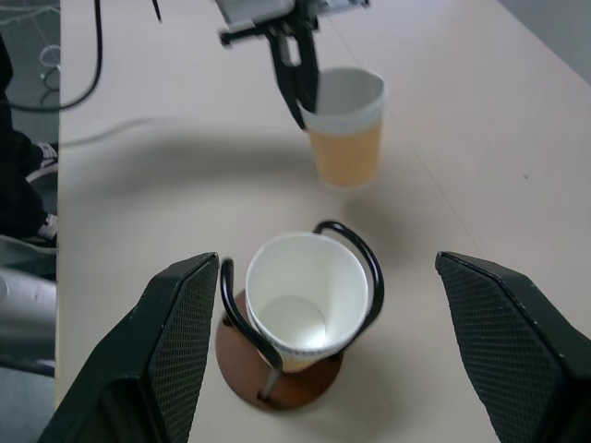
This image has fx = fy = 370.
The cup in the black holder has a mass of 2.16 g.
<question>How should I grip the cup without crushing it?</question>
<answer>Hold it gently around the sides, using only light pressure.</answer>
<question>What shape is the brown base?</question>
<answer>The brown base is round, like a disc.</answer>
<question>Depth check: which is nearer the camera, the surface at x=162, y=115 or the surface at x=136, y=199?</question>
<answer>surface at x=136, y=199</answer>
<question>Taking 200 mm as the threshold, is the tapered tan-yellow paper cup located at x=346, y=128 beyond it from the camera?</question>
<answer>yes</answer>
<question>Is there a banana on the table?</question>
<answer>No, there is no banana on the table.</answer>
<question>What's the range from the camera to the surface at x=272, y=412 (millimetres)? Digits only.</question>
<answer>269</answer>
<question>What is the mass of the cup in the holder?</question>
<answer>The cup in the holder has a mass of 2.16 g.</answer>
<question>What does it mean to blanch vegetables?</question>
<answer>Boil briefly, then chill in ice water</answer>
